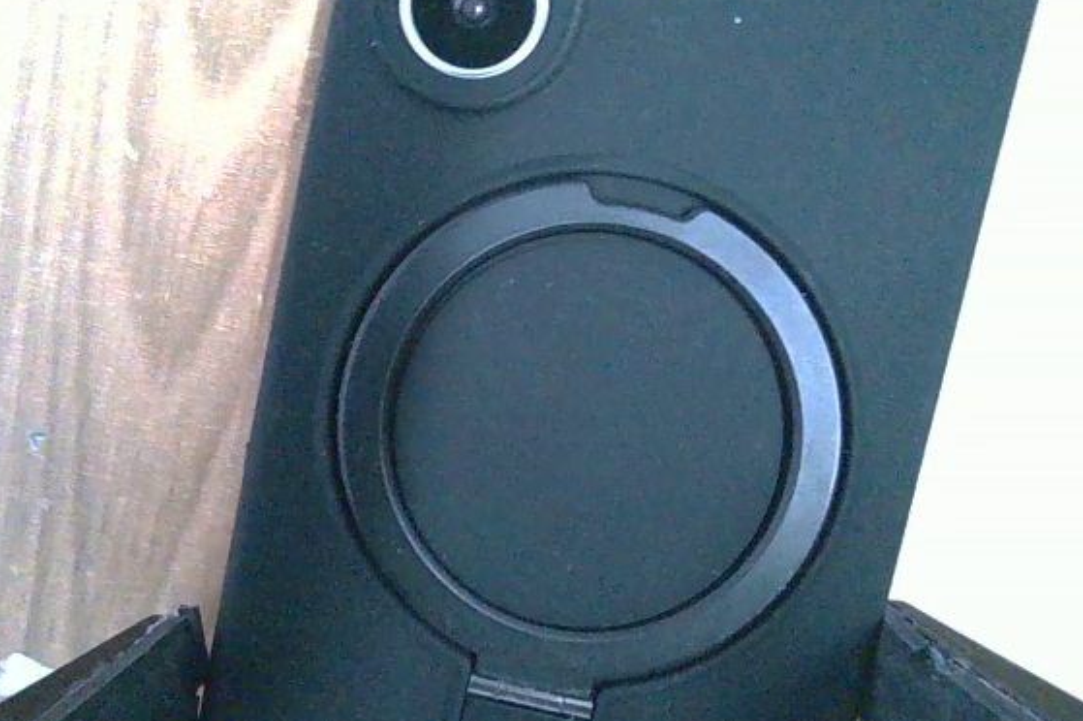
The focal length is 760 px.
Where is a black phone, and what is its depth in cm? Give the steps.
Pixel: (644, 188)
Endpoints: (276, 310), (925, 433)
Span in the image = sqrt((925 - 276)^2 + (433 - 310)^2) = 661 px
Real span: about 7.5 cm
Distance from the camera = focal length * real span / span in the image = 760 * 7.5 / 661 = 8.6 cm
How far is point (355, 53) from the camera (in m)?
0.085
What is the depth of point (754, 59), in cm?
8.2
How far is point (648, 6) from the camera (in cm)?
8.2
